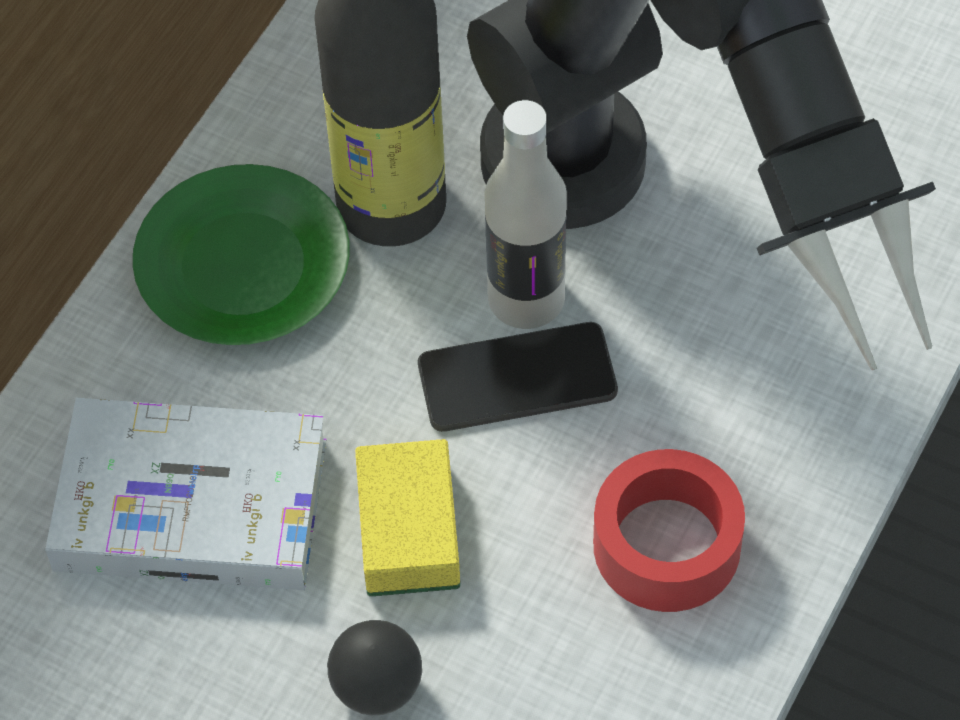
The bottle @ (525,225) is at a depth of 1.90 m.
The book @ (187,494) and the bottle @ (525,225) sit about 0.31 m from each other.
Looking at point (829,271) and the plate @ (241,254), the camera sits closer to point (829,271).
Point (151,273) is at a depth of 2.03 m.
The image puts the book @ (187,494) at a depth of 1.91 m.
